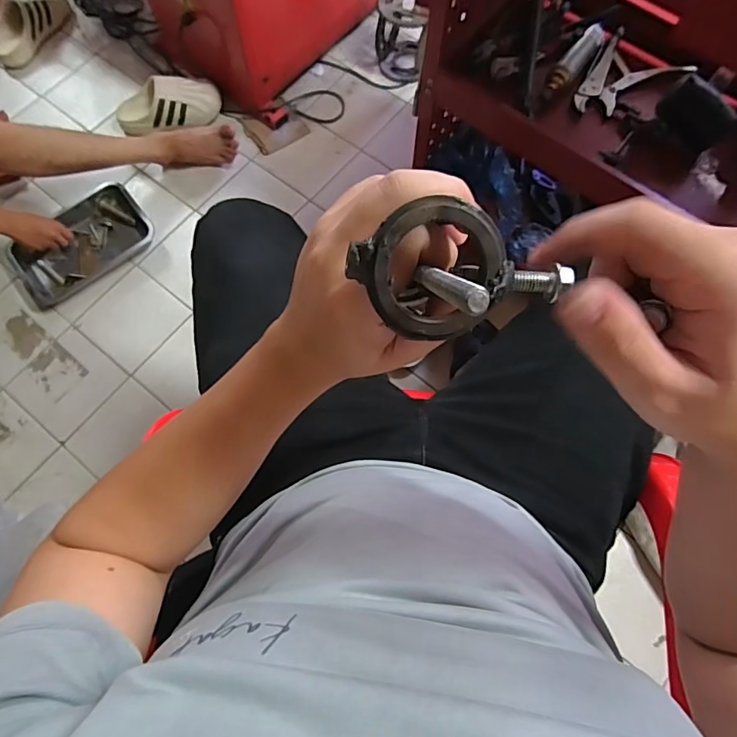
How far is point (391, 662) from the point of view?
211mm

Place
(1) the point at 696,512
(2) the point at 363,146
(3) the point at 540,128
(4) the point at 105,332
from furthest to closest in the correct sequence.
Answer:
(2) the point at 363,146 > (4) the point at 105,332 > (3) the point at 540,128 > (1) the point at 696,512

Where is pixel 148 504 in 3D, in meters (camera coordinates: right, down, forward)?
(-0.140, 0.087, 0.296)

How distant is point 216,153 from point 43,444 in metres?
0.766

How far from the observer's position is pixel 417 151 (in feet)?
3.061

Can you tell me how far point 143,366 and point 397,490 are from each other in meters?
0.861

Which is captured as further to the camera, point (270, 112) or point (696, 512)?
point (270, 112)

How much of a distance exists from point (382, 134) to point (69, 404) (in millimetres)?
963

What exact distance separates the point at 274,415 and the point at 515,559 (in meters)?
0.192

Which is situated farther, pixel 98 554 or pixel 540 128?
pixel 540 128

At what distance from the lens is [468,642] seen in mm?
231

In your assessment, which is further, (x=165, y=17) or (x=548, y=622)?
(x=165, y=17)

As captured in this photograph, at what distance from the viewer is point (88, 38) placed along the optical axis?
133.1 cm

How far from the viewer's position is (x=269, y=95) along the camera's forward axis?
122.2cm

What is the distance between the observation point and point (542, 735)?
0.575 ft

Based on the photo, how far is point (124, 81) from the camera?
4.246 ft

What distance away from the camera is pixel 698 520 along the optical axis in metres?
0.273

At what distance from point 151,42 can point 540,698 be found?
1638 mm

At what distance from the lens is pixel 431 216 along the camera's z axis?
16.6 centimetres

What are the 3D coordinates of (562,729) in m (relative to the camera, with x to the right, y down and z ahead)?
(0.075, 0.139, 0.178)

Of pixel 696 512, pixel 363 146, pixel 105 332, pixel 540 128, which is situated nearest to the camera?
pixel 696 512

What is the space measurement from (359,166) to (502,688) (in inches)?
45.39

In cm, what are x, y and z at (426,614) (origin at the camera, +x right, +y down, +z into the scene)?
(3.3, 13.9, 26.2)
